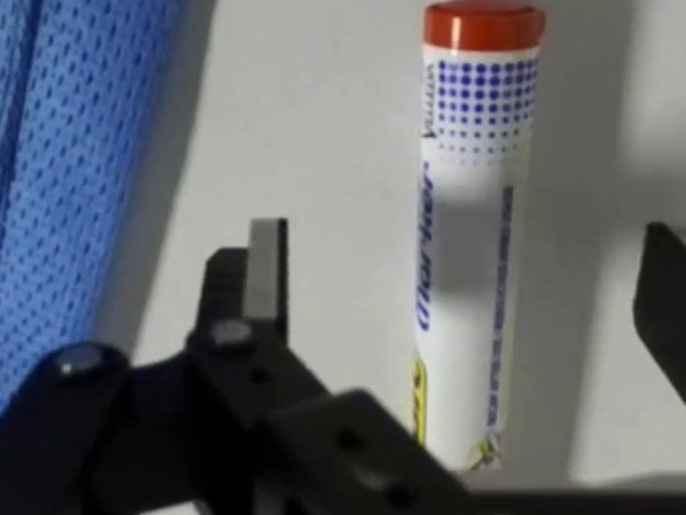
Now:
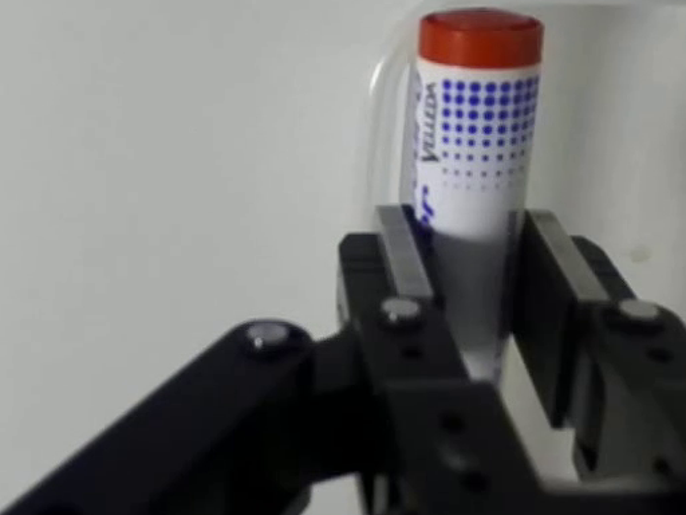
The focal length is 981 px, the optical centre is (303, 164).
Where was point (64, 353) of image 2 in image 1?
out of view
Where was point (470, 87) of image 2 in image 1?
moved
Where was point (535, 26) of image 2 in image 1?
moved
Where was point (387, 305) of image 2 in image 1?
on the gripper
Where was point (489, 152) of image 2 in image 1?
moved
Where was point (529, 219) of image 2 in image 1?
on the gripper
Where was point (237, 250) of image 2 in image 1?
out of view
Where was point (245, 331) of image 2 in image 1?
on the gripper
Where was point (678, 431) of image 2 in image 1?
on the gripper
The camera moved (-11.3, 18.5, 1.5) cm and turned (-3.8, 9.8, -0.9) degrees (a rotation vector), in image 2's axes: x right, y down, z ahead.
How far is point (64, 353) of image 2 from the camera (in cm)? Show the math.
Match in image 1: out of view, so can't triangulate
Depth by eye ≈ 27.2 cm
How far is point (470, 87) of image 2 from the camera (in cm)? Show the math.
Match in image 1: it moved, so can't triangulate
Depth by eye ≈ 15.2 cm
